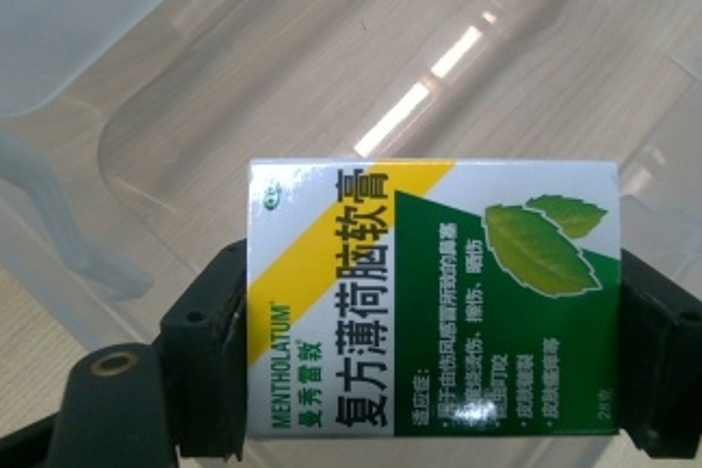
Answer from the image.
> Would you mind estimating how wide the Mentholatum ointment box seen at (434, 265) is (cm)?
6.1 cm
